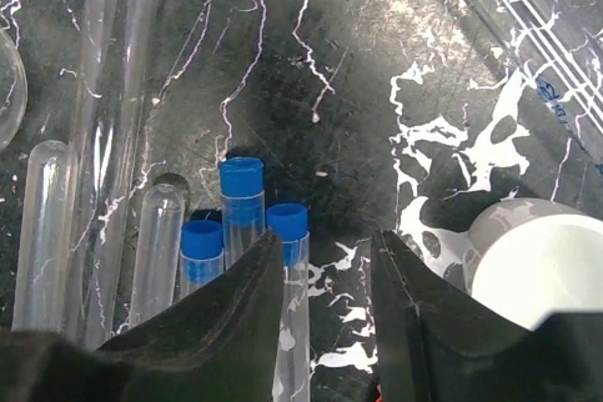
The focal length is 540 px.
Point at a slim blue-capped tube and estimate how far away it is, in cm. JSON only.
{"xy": [242, 167], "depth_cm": 16.1}
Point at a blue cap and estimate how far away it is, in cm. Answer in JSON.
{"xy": [202, 232], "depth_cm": 16.4}
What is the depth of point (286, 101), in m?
0.162
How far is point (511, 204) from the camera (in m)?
0.160
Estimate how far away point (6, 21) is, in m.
0.153
